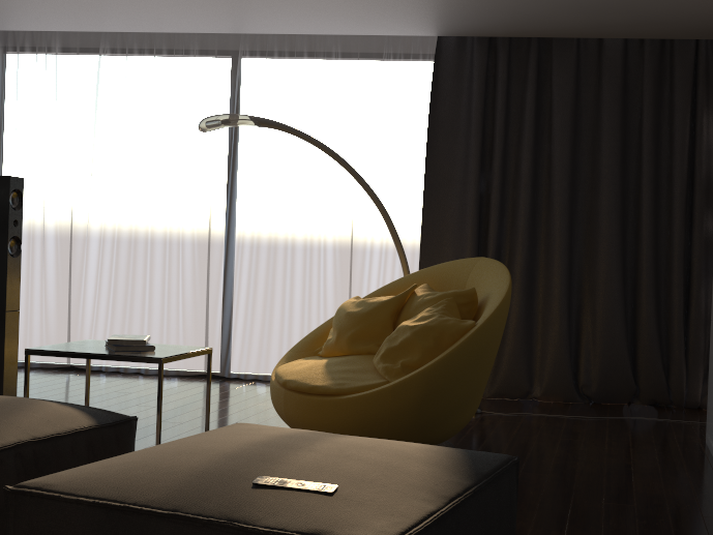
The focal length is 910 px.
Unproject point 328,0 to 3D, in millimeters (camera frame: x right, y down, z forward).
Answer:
(-162, -1595, 5473)

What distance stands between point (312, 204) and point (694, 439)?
3220 millimetres

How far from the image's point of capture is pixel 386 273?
6766mm

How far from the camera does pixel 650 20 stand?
5454 millimetres

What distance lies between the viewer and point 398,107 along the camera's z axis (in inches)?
265

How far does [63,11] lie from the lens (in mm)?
6153

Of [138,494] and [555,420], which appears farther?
[555,420]

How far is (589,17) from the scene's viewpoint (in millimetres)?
5472

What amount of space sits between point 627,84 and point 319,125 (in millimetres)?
2271

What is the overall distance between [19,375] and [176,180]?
6.02 ft

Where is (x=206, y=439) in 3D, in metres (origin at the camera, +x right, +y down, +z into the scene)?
(-0.45, 0.51, 2.78)

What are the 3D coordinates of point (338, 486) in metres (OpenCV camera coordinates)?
(-0.04, 0.54, 2.26)

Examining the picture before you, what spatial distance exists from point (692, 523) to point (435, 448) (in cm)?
134

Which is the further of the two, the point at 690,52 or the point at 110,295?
the point at 110,295

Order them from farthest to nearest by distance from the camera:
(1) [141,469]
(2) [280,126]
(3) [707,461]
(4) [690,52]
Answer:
(4) [690,52] > (2) [280,126] > (3) [707,461] > (1) [141,469]

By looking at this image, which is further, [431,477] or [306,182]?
[306,182]

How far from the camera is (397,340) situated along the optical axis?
14.3 feet

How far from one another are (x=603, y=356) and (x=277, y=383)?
2.58 metres

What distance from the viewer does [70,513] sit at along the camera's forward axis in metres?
2.26

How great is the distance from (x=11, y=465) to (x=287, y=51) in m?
4.70

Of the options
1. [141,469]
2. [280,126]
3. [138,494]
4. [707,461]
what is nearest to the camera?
[138,494]

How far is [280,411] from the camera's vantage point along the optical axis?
4.59 m

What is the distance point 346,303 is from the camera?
17.0ft
